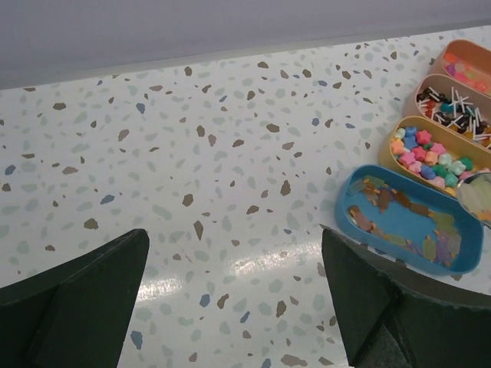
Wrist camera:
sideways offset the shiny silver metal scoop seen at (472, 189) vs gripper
21.5 centimetres to the right
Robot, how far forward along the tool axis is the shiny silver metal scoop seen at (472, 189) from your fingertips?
9.8 centimetres
